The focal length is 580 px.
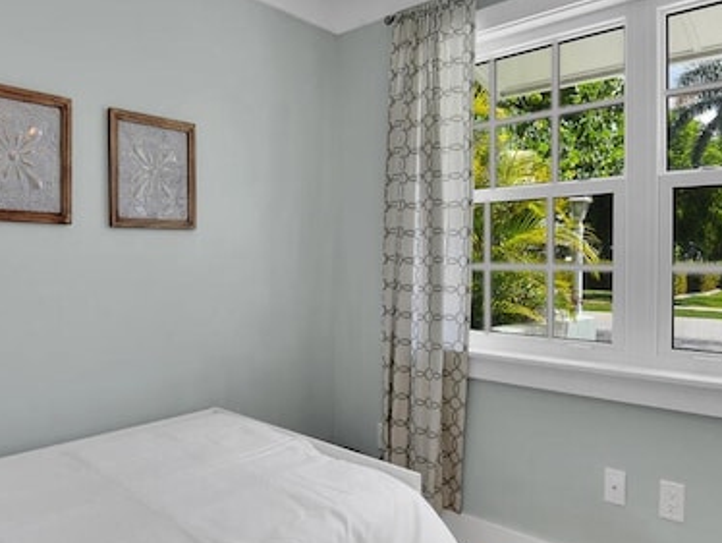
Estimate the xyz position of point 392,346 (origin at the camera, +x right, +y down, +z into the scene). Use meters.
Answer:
(0.13, 0.34, 2.72)

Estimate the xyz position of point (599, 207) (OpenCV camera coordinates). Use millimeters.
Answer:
(901, -250, 2417)

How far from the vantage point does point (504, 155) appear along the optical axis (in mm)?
2648

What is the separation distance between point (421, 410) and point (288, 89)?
5.29 ft

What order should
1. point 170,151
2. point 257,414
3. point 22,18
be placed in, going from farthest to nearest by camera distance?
point 257,414, point 170,151, point 22,18

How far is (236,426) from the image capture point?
6.83 feet

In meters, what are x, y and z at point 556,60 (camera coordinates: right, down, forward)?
(0.78, -0.87, 2.51)

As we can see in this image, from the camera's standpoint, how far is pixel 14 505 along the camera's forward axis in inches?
53.0

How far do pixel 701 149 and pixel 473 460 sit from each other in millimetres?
1466

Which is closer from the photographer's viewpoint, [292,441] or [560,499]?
[292,441]

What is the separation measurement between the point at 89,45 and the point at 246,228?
39.2 inches

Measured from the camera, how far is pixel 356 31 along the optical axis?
2.93m

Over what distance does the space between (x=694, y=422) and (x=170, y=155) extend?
2085 mm

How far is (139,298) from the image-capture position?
2139mm

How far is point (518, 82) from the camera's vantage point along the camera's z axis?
2628 millimetres

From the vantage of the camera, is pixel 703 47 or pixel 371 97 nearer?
pixel 703 47

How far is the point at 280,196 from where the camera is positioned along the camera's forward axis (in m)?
2.76

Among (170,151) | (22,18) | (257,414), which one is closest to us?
(22,18)

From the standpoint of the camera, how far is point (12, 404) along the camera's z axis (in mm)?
1750

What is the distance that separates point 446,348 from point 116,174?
5.06ft

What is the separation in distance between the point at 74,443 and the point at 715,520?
2.11m

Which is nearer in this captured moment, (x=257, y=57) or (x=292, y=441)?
(x=292, y=441)

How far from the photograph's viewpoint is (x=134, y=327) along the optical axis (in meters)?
2.12
